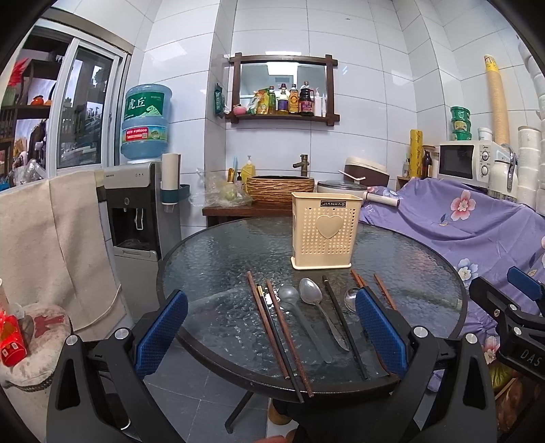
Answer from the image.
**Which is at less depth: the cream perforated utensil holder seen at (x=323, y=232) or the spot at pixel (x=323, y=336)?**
The spot at pixel (x=323, y=336), I think.

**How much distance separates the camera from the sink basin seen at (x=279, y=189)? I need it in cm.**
I'd estimate 103.0 cm.

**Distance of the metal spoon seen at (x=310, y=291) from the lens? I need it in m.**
Somewhere near 0.335 m.

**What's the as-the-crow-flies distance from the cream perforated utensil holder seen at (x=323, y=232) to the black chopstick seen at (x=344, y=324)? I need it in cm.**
I get 19.8 cm.

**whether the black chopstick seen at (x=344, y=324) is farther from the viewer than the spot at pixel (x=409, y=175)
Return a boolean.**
False

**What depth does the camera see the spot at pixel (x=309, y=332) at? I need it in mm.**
264 mm.

